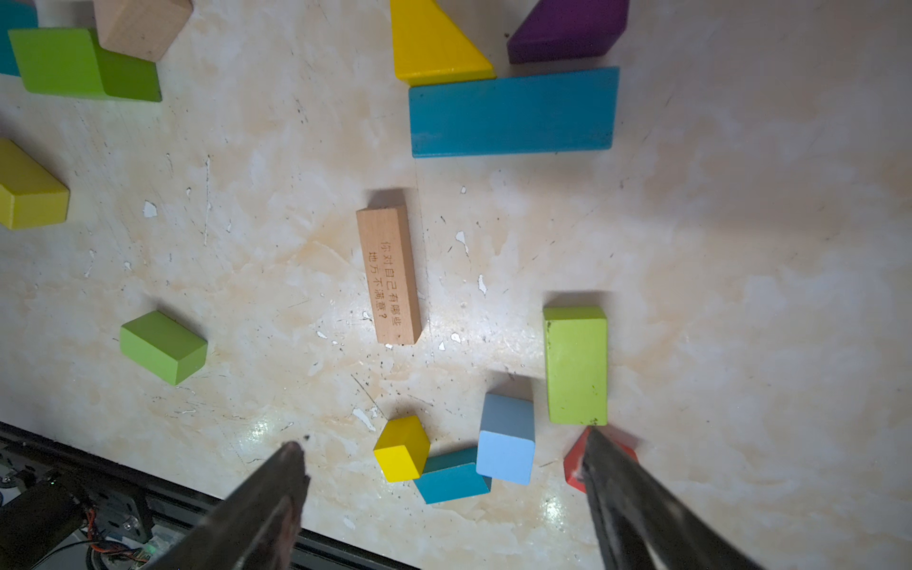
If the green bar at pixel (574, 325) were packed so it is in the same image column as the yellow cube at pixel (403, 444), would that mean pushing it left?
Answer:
Yes
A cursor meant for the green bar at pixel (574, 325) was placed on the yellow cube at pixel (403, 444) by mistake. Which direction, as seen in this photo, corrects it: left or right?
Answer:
Right
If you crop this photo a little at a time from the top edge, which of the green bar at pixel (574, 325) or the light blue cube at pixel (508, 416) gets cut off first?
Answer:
The green bar
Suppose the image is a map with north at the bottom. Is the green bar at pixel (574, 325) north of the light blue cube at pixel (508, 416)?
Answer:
No
